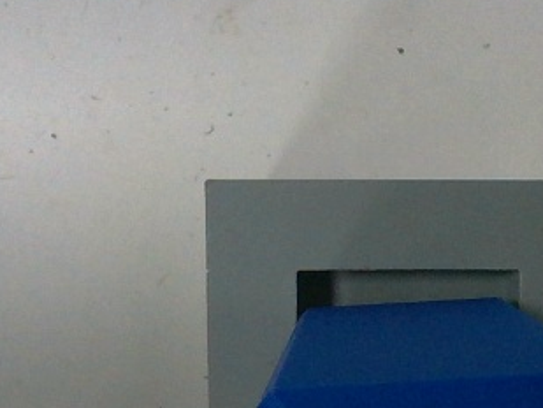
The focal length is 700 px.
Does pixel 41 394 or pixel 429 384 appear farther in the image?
pixel 41 394

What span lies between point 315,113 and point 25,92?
0.094 m

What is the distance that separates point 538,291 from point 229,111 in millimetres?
122

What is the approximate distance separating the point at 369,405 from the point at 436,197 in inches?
3.29

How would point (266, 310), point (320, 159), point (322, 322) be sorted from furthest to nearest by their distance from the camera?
point (320, 159)
point (266, 310)
point (322, 322)

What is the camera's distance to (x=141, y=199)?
235mm

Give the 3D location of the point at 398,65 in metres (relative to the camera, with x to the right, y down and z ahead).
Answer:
(0.041, -0.044, 0.231)

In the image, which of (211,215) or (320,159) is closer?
(211,215)

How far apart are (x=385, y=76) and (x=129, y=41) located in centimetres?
8.3

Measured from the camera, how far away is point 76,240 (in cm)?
23.6

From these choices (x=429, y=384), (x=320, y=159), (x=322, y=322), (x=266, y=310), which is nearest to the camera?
(x=429, y=384)

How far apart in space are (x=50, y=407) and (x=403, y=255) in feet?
0.466

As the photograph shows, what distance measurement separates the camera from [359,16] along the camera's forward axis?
234mm

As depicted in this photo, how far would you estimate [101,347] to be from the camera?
0.233 metres

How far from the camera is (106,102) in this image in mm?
238

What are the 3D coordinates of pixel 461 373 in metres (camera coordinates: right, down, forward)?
(0.022, 0.020, 0.079)

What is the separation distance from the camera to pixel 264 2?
0.237 m

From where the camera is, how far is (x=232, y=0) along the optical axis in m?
0.238

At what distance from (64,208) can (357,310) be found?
127mm

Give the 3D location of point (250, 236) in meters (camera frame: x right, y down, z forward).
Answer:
(-0.004, 0.007, 0.155)

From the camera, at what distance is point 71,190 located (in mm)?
237

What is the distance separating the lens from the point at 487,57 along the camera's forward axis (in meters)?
0.229

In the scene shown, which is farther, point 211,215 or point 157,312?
point 157,312
